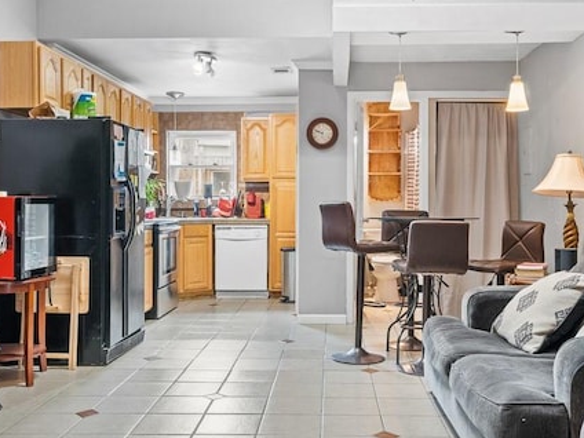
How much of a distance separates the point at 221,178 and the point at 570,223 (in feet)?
17.6

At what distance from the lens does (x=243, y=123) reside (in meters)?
8.36

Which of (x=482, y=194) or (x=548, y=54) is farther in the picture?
(x=482, y=194)

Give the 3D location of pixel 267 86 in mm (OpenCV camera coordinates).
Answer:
(-271, -1500, 7802)

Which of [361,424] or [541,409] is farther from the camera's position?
[361,424]

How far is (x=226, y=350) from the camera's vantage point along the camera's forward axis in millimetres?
5364

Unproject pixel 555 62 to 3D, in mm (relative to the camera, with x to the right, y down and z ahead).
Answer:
(2032, -1204, 5262)

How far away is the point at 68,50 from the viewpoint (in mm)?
5949

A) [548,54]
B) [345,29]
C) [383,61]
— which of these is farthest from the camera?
[383,61]

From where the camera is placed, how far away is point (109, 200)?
4.91 metres

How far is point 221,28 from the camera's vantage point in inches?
217

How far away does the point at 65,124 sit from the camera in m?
4.88

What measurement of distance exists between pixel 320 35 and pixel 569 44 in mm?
1873

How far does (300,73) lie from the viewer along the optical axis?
21.2 feet

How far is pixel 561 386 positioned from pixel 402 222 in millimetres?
3071

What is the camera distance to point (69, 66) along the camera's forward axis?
5.53 m

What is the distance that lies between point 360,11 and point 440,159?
2619 mm

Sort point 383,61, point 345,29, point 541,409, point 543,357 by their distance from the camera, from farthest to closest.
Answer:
point 383,61, point 345,29, point 543,357, point 541,409

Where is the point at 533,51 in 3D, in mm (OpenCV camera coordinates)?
(2078, -1438, 5873)

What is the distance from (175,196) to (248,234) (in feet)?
4.62

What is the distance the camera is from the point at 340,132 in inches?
254

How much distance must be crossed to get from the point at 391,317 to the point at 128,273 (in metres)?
2.76

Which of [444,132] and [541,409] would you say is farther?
[444,132]
